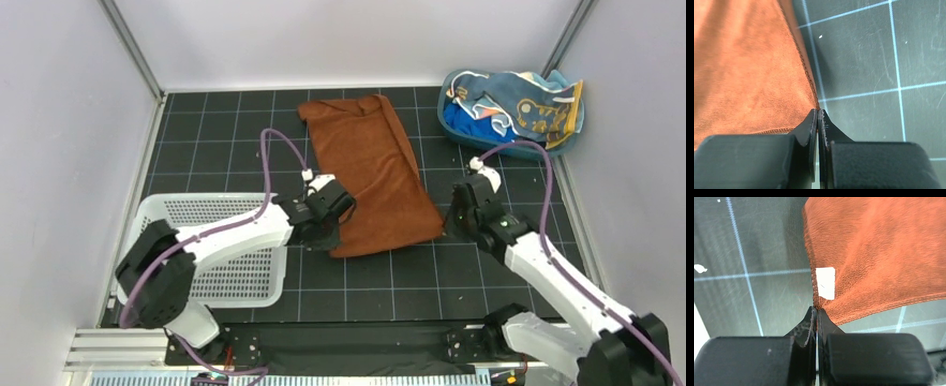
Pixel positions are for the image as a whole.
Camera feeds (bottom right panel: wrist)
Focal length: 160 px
Operator: What's the end-to-end length of the white label at (825, 283)?
Robot: 3.2 centimetres
Operator: How far does the white label at (825, 283) lie from the point of view of this shot?
Robot: 16.1 centimetres
